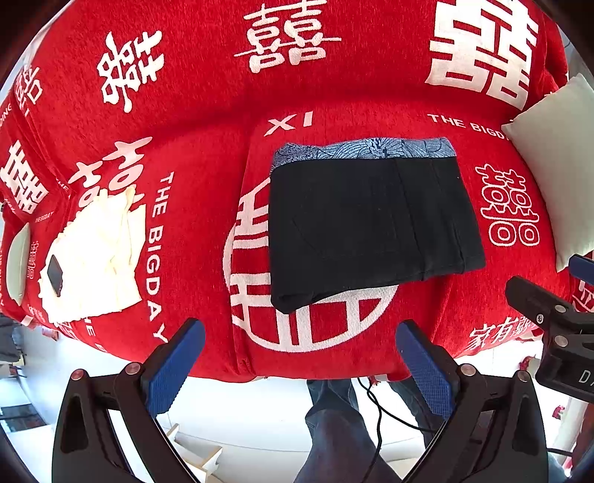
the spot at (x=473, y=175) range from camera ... 345 millimetres
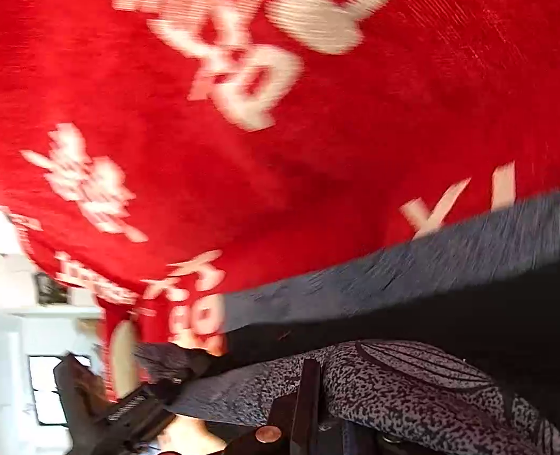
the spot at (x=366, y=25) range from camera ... 156 millimetres
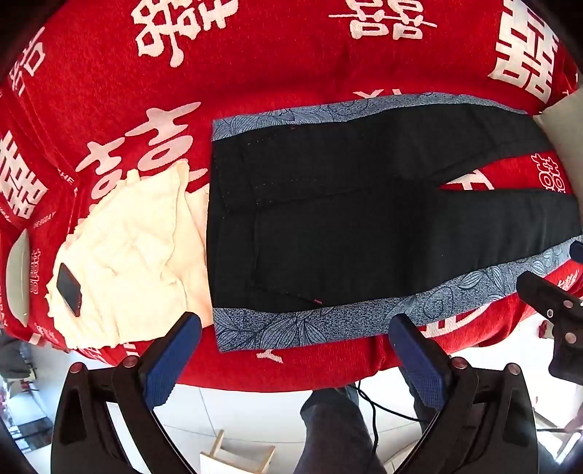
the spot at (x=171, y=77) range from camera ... 294 millimetres
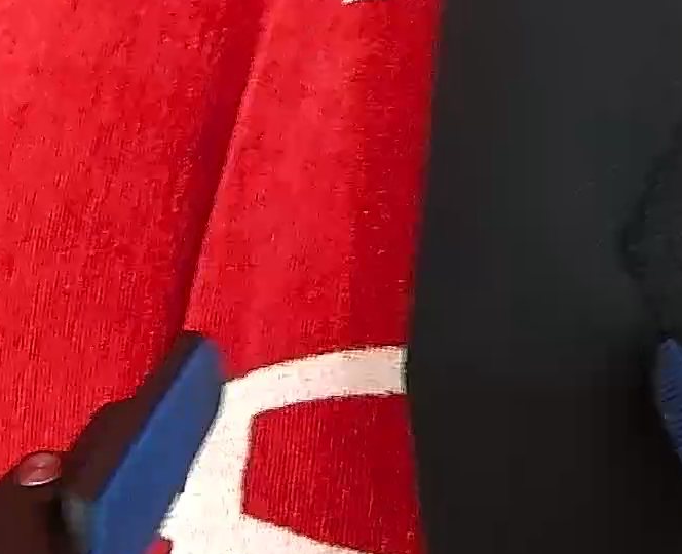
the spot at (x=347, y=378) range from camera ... 178 millimetres
